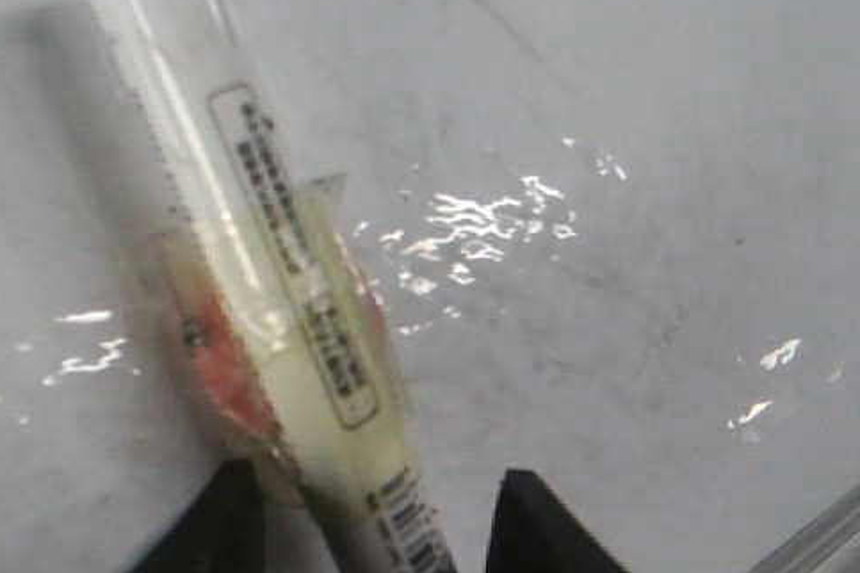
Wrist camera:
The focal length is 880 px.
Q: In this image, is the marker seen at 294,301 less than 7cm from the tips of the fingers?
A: yes
